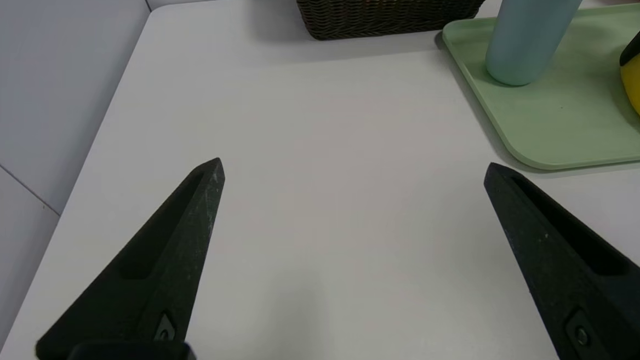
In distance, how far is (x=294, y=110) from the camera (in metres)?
0.403

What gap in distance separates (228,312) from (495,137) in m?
0.300

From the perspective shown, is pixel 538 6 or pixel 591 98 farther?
pixel 591 98

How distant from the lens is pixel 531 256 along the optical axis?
9.6cm

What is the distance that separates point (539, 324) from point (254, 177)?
26.1 cm

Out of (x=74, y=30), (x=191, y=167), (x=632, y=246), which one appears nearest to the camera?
(x=632, y=246)

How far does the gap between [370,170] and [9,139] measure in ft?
1.029

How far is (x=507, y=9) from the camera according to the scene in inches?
13.87

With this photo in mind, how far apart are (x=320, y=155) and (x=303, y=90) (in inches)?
4.35

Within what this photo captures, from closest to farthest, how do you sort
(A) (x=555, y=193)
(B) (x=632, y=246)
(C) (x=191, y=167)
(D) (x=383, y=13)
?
(B) (x=632, y=246) → (A) (x=555, y=193) → (C) (x=191, y=167) → (D) (x=383, y=13)

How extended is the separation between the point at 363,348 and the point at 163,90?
1.245 feet

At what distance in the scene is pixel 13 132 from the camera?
30.7 cm

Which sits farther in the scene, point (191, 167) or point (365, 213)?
point (191, 167)

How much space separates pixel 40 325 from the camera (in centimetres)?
26.8

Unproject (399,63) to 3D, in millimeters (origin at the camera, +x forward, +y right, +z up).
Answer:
(447, 102, 148)

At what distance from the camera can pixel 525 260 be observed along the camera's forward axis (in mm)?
99

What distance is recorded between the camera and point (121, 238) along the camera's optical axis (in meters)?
0.312

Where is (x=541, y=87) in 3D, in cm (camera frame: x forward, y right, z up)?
(39.6, 25.4, 10.5)

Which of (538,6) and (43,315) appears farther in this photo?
(538,6)

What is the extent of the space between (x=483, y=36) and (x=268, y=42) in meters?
0.295

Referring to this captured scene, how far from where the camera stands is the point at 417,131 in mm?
369

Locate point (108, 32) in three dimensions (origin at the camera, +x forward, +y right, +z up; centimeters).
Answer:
(47.1, -27.9, 19.5)

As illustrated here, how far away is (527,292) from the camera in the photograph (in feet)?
0.835
